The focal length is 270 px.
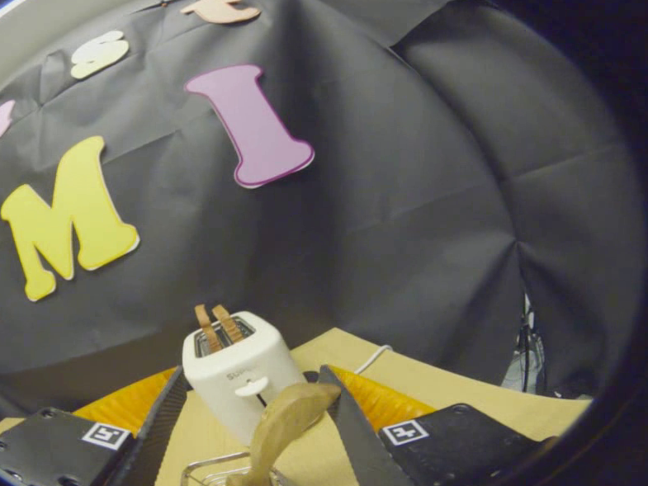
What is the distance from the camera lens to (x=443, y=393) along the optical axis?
9.97 inches

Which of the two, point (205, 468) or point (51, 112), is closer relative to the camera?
point (205, 468)

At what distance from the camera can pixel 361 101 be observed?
535 millimetres

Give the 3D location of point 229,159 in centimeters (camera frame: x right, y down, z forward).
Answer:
(-16.4, -18.2, 46.7)

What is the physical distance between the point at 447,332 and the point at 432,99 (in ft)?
1.88

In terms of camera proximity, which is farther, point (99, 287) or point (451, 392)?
point (99, 287)

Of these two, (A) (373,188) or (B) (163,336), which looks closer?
(B) (163,336)

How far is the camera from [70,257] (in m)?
0.37

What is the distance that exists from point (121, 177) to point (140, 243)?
0.16 meters

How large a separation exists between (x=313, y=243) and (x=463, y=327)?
0.39m

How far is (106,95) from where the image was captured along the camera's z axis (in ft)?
1.39

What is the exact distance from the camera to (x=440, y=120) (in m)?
0.52

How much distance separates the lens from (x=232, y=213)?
1.540 ft

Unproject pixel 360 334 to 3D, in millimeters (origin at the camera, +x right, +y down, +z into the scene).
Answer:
(88, 217, 555)

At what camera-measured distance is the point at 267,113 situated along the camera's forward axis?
1.591ft

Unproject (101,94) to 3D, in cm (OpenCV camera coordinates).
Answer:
(-50.9, -47.3, 41.9)

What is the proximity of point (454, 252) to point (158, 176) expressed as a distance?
2.014ft

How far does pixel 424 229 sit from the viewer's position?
1.780 ft

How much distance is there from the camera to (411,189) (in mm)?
541

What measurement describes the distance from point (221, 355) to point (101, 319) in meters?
0.36

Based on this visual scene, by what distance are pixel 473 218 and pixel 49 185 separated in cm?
94.6
